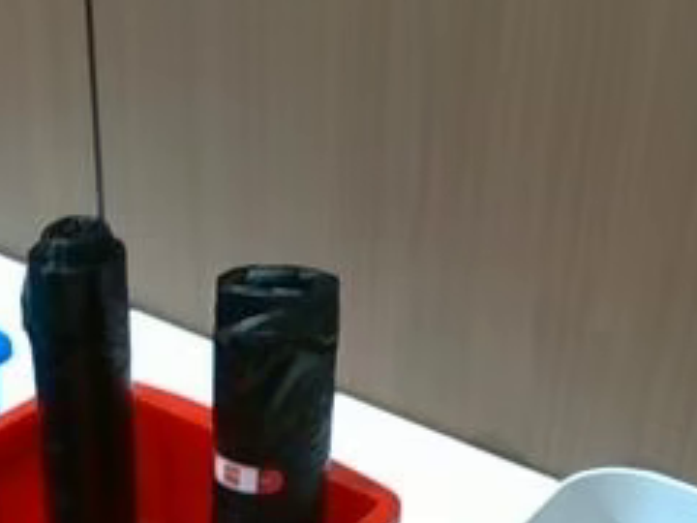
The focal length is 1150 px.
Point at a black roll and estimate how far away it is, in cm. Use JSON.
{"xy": [74, 300], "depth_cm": 44.9}
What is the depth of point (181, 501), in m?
0.530
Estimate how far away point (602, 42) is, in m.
0.519
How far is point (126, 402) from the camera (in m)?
0.484
